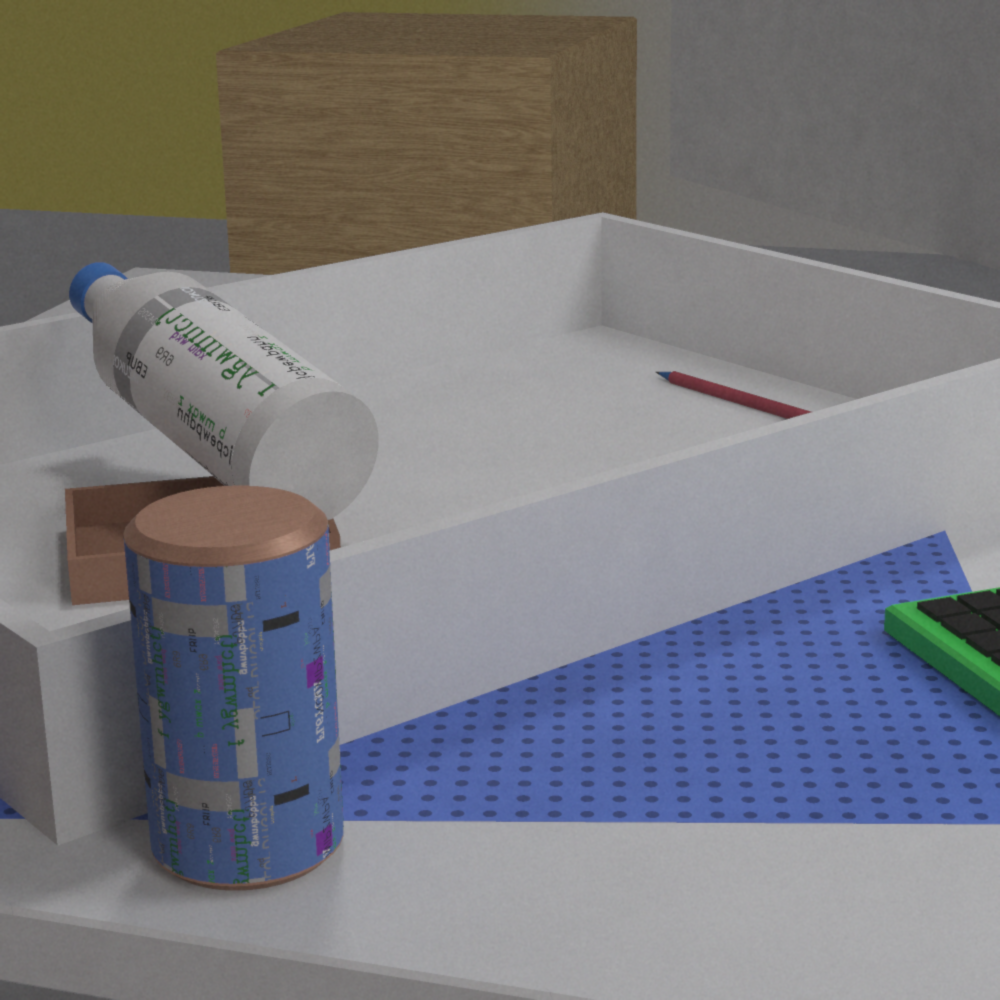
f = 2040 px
Question: Estimate depth: the bottle at (226, 387).
(a) 45.4 centimeters (b) 92.0 centimeters
Answer: (b)

Question: Find the depth of the pen at (733, 395).
(a) 116.7 centimeters (b) 374.8 centimeters (c) 209.1 centimeters (d) 65.1 centimeters
Answer: (a)

Question: Which is closer to where the photo was taken from, pixel (863, 472) or the can at (236, 684)?
(a) the can at (236, 684) (b) pixel (863, 472)
Answer: (a)

Question: Looking at this photo, what's the depth of pixel (621, 391)?
(a) 119.7 centimeters (b) 240.2 centimeters
Answer: (a)

